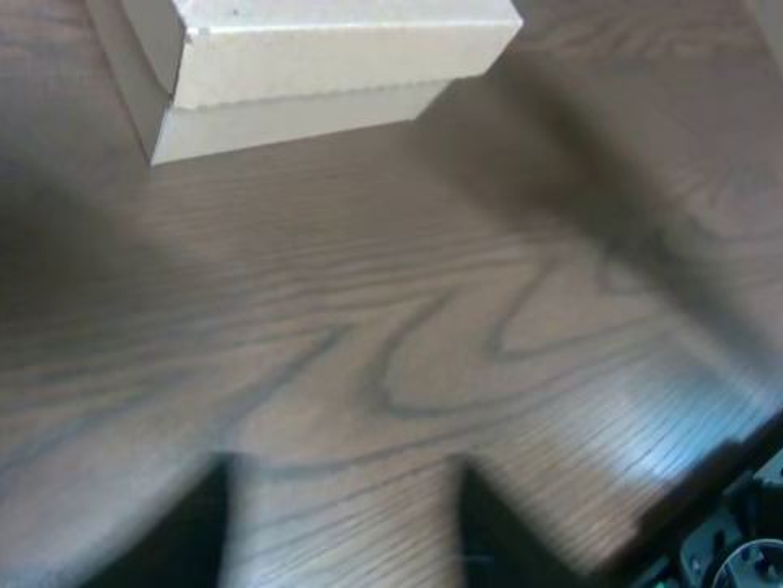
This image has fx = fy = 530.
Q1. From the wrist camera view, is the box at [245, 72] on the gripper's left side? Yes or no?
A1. yes

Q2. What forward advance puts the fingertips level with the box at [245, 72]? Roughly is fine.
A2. The box at [245, 72] is 17 centimetres ahead.

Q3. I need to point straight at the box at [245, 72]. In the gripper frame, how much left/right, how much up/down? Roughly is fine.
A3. It's 4 centimetres left and 6 centimetres up in the gripper's frame.

